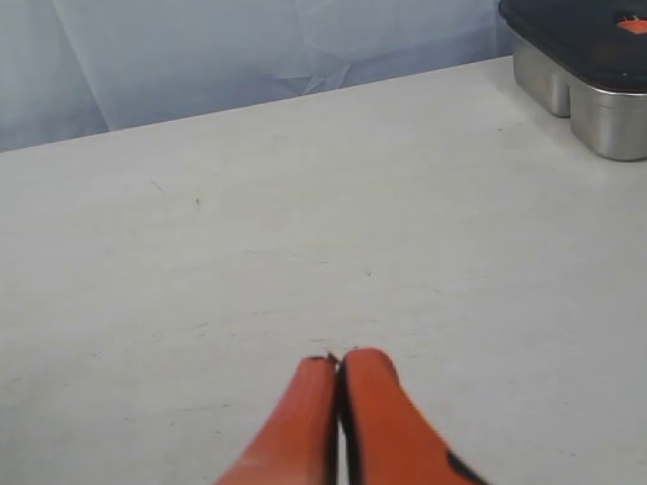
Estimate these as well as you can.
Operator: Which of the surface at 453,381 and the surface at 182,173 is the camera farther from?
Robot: surface at 182,173
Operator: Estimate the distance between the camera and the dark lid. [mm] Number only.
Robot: 436
